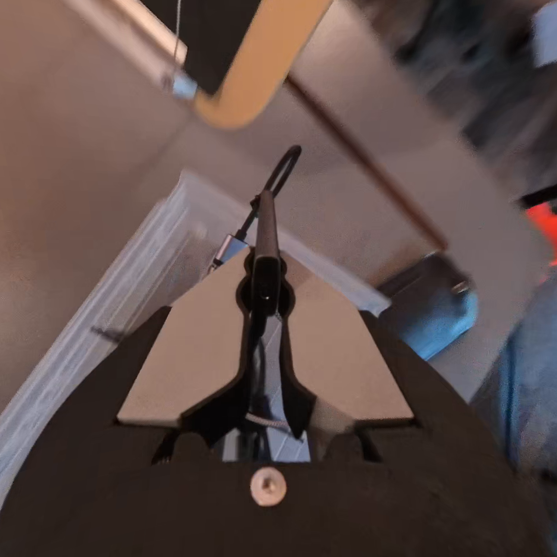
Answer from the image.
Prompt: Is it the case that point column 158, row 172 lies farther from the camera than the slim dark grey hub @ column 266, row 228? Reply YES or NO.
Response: YES

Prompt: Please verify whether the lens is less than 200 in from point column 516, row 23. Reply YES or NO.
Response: YES

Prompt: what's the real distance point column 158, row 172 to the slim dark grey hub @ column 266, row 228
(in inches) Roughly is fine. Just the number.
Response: 10

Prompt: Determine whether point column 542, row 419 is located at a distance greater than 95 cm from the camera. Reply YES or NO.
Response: YES

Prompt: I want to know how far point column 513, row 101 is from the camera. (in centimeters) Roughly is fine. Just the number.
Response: 170

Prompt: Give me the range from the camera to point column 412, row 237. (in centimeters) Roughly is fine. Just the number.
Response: 42

